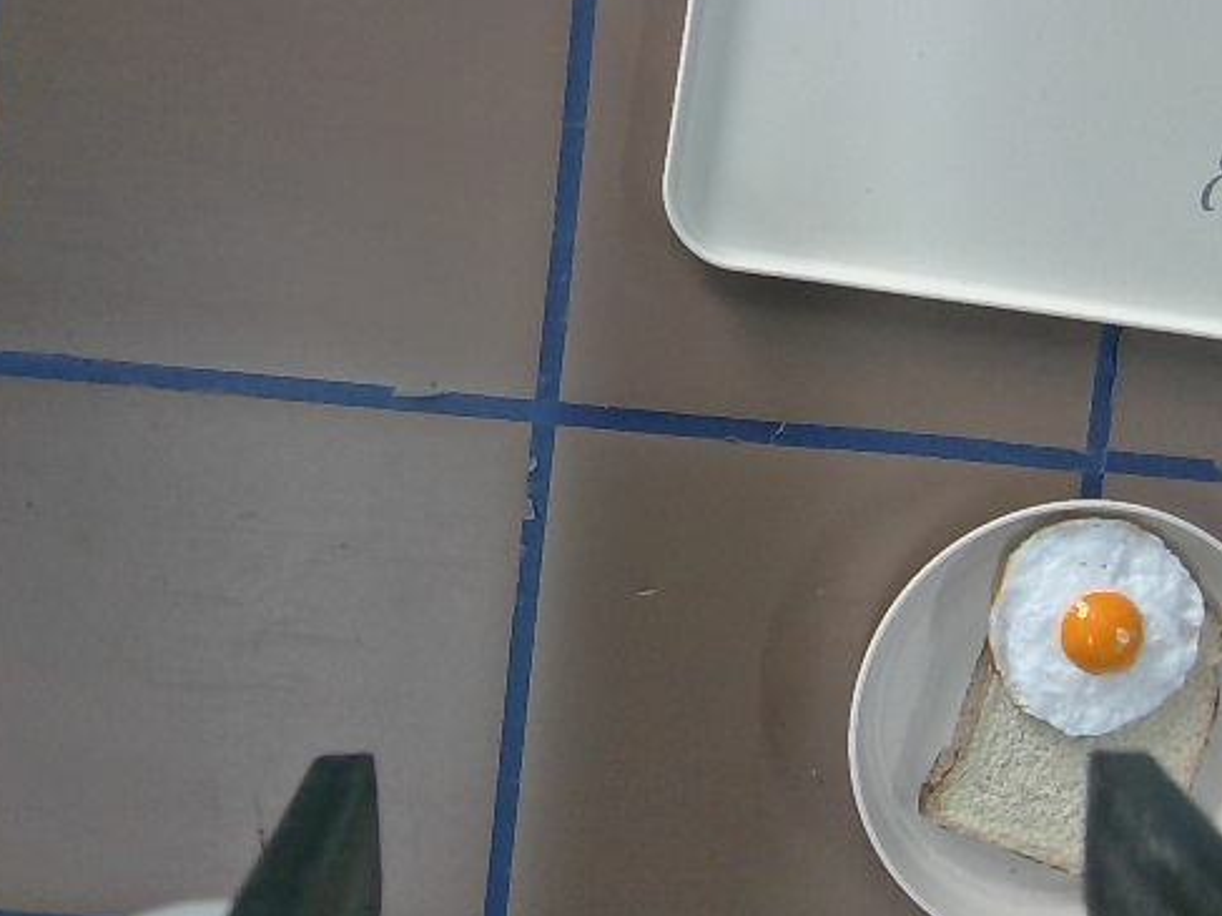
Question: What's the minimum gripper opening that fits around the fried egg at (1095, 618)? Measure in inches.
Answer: Approx. 3.5 in

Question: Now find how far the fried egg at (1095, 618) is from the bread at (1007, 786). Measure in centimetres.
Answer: Approx. 8.4 cm

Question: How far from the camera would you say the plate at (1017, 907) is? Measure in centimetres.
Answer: Approx. 50.8 cm

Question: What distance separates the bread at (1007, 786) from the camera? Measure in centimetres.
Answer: Approx. 49.7 cm

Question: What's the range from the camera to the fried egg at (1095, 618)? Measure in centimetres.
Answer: Approx. 47.8 cm

